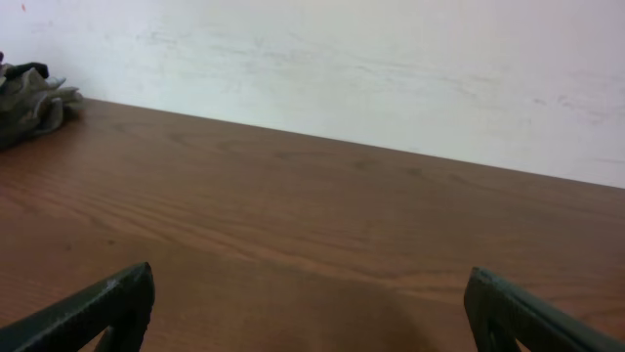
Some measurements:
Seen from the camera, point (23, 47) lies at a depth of 26.1 in.
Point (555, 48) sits 18.8 in from the camera.
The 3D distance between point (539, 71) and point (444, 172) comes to 8.3 in.
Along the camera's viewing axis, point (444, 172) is 21.6 in out.
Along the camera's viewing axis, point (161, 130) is 22.9 in out.
